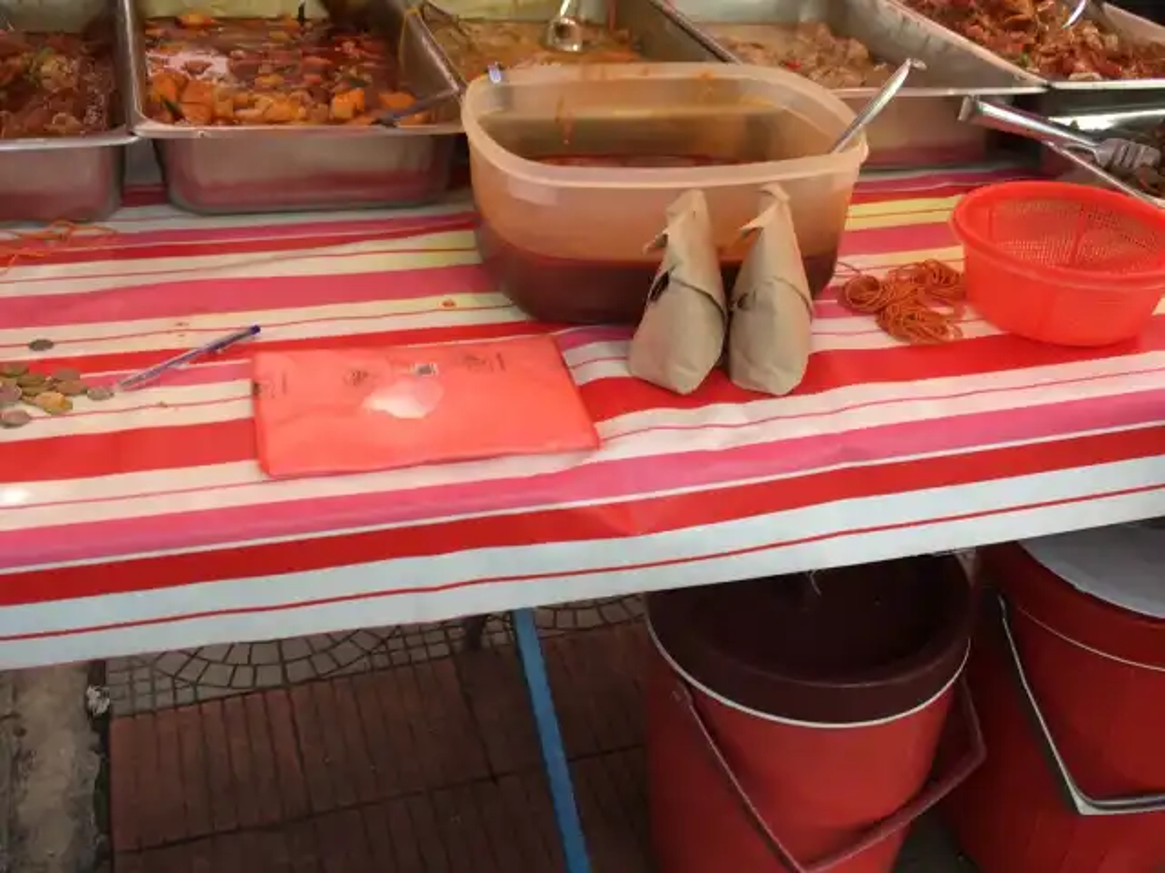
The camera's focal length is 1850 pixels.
- the brown paper cone packet at pixel (770, 304) width (metres): 0.07
- the brown paper cone packet at pixel (770, 304) real-world length (metres): 0.17
- true length of the plastic food bin at pixel (627, 206) (metres): 0.34
- the red plastic folder at pixel (415, 406) estimated length (metres): 0.26
- closest between the brown paper cone packet at pixel (770, 304) and the metal tong at pixel (1060, 135): brown paper cone packet
